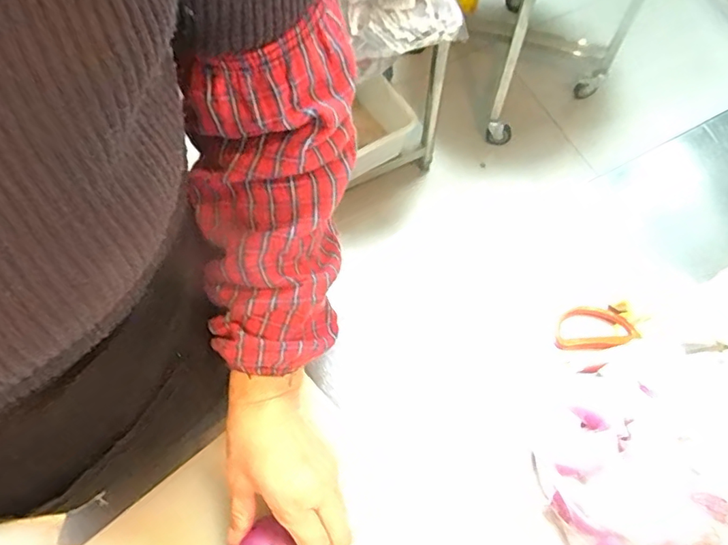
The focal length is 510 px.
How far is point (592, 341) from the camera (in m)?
0.49
